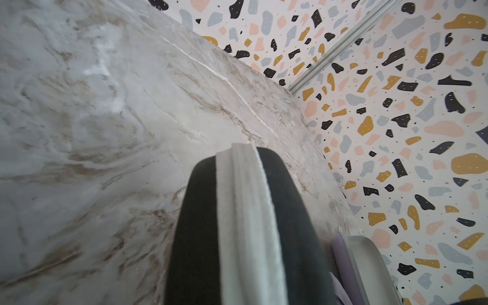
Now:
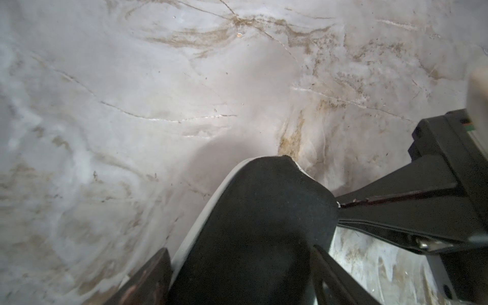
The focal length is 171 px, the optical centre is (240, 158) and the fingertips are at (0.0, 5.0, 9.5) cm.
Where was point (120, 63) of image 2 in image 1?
[162, 84]
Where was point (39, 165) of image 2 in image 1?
[94, 88]
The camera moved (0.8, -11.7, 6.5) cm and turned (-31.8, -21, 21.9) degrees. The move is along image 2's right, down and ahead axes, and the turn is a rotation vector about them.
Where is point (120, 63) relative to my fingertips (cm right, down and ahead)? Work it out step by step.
In image 1: (162, 84)
Lens distortion: small
With the camera's turn undone = (162, 84) rotated by (31.8, 21, -21.9) degrees = (164, -12)
Disparity in y = -12 - 63 = -75 px
Pixels from centre = -12 - 158 = -170 px
Depth = (focal length × move down - pixels from centre × move ahead) / disparity = (171 × (-11.7) - (-170) × 6.5) / (-75) = (-2000.7 - (-1105)) / (-75) = -895.7 / (-75) = 11.9 cm
Right of the camera ≈ -8.3 cm
Down from the camera ≈ -6.2 cm
Offset = (right, down, depth) - fingertips = (-8.3, -6.2, 11.9) - (0.0, 5.0, 9.5) = (-8.3, -11.2, 2.4) cm
Would closing now pinch that exact spot? no
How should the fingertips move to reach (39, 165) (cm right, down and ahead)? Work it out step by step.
In image 1: (94, 88)
Lens distortion: small
With the camera's turn undone = (94, 88) rotated by (31.8, 21, -21.9) degrees = (120, 40)
Disparity in y = 40 - 165 = -125 px
Pixels from centre = 40 - 158 = -118 px
Depth = (focal length × move down - pixels from centre × move ahead) / disparity = (171 × (-11.7) - (-118) × 6.5) / (-125) = (-2000.7 - (-767)) / (-125) = -1233.7 / (-125) = 9.9 cm
Right of the camera = (x - centre x) × depth / focal length = (39 - 240) × 9.9 / 171 = -11.6 cm
Down from the camera = (y - centre y) × depth / focal length = (165 - 158) × 9.9 / 171 = 0.4 cm
Offset = (right, down, depth) - fingertips = (-11.6, 0.4, 9.9) - (0.0, 5.0, 9.5) = (-11.6, -4.6, 0.4) cm
Would closing now pinch that exact spot? no
